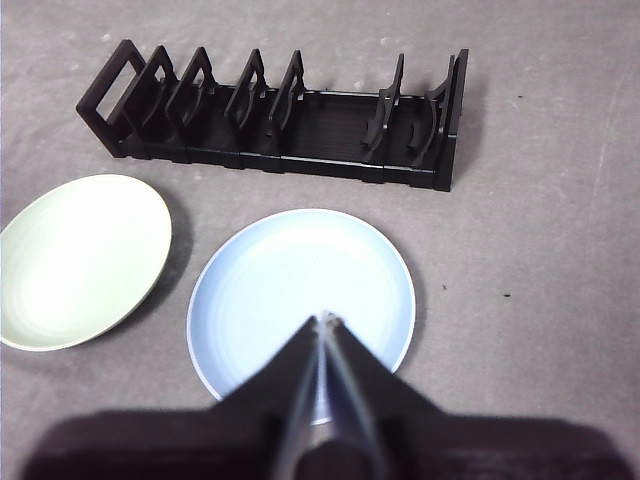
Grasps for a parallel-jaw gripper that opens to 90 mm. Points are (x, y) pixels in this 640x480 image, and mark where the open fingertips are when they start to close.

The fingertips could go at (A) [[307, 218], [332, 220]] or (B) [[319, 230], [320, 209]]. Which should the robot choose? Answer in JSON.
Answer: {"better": "B", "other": "too_narrow"}

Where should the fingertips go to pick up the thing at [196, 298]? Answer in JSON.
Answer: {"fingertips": [[371, 254], [401, 240]]}

